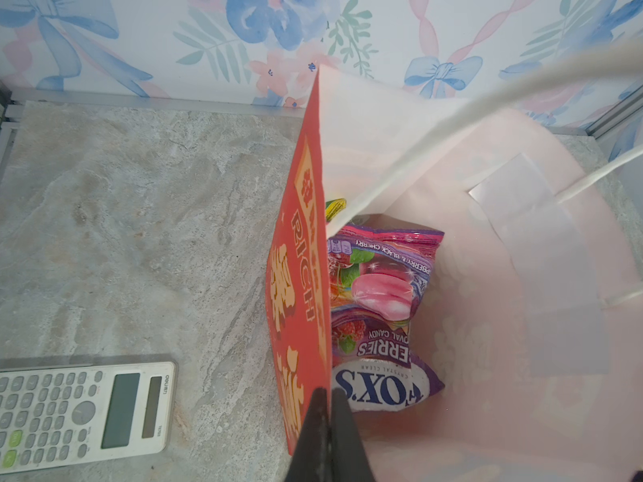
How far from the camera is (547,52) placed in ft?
1.566

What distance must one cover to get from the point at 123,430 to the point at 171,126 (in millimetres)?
367

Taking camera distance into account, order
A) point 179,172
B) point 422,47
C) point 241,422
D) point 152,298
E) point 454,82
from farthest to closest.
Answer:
point 454,82 > point 422,47 > point 179,172 > point 152,298 > point 241,422

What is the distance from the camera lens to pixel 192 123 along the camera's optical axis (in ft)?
1.398

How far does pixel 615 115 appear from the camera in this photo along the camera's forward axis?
0.621m

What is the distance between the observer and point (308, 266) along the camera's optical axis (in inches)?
3.99

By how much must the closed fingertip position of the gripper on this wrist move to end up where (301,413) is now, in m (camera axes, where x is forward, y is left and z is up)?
(0.026, 0.012, -0.019)

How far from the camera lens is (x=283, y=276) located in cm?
14.9

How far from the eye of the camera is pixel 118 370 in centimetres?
28.1

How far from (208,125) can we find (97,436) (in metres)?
0.381

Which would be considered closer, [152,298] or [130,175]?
[152,298]

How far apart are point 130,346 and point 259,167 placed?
268 millimetres

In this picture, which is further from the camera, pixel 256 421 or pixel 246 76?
pixel 246 76

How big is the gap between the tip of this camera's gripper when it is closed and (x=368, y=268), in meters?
0.125

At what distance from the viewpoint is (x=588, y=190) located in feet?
0.507

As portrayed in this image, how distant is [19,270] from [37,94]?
260mm

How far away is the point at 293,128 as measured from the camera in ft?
1.511

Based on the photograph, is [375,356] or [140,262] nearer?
[375,356]

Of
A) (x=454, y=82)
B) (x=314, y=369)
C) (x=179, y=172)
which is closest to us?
(x=314, y=369)

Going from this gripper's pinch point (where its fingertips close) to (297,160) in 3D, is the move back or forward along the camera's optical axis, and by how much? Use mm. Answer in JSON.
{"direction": "forward", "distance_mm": 23}

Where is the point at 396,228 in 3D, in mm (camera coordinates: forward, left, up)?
(236, -67, 10)

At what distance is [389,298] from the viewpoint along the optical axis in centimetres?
20.1

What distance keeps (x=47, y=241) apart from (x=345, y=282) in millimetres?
359

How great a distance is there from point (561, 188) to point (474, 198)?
51 mm

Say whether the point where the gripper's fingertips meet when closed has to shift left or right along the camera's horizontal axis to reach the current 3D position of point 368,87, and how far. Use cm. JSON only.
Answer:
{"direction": "right", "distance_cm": 2.0}

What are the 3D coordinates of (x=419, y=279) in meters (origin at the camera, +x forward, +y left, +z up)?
(0.213, -0.079, -0.029)

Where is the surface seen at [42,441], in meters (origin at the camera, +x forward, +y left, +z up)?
(0.248, 0.250, -0.168)
